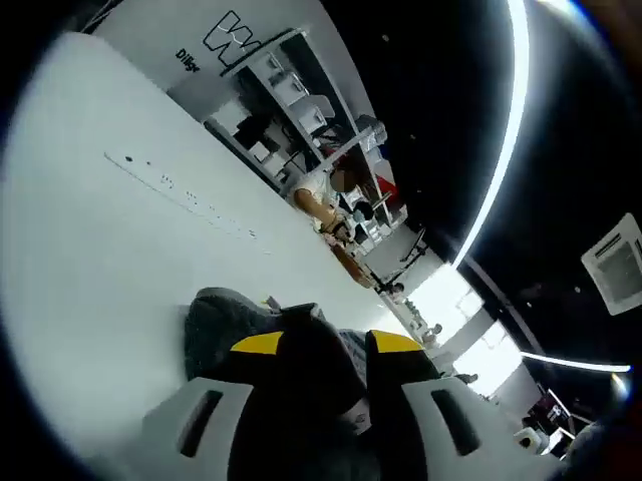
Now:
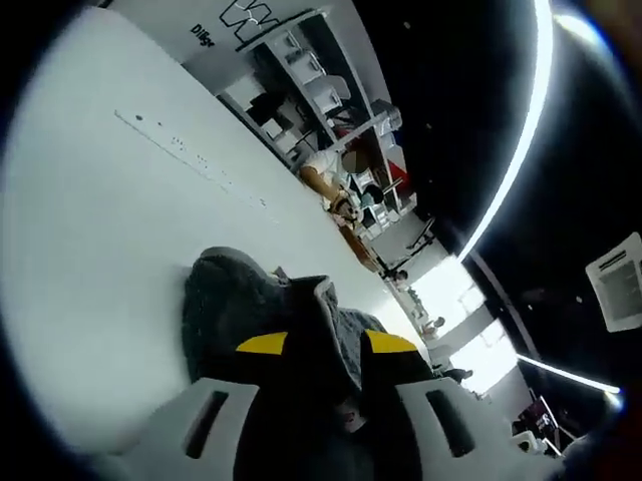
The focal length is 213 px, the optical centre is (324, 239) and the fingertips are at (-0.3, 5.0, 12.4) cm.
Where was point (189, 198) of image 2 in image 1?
[182, 240]
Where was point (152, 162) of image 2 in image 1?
[143, 204]
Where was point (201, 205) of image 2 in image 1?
[193, 246]
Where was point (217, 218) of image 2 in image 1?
[209, 257]
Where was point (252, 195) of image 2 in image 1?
[240, 227]
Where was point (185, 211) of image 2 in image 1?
[178, 253]
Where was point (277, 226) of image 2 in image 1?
[269, 257]
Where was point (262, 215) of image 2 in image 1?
[252, 247]
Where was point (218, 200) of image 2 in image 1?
[210, 239]
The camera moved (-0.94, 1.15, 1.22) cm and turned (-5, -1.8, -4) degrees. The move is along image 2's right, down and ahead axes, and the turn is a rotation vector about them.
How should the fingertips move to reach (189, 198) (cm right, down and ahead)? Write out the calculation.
In image 1: (182, 240)
Lens distortion: too large to triangulate
Depth by eye: about 16.2 cm
Right of the camera: about -12.3 cm
Down from the camera: about -3.7 cm
Offset = (right, down, depth) - fingertips = (-12.3, -3.7, 16.2) - (-0.3, 5.0, 12.4) = (-12.0, -8.7, 3.8) cm
Is that point where the fingertips would close? no
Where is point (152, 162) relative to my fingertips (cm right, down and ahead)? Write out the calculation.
In image 1: (143, 204)
Lens distortion: too large to triangulate
Depth by eye: about 13.3 cm
Right of the camera: about -15.2 cm
Down from the camera: about -6.8 cm
Offset = (right, down, depth) - fingertips = (-15.2, -6.8, 13.3) - (-0.3, 5.0, 12.4) = (-14.9, -11.8, 0.9) cm
Is that point where the fingertips would close? no
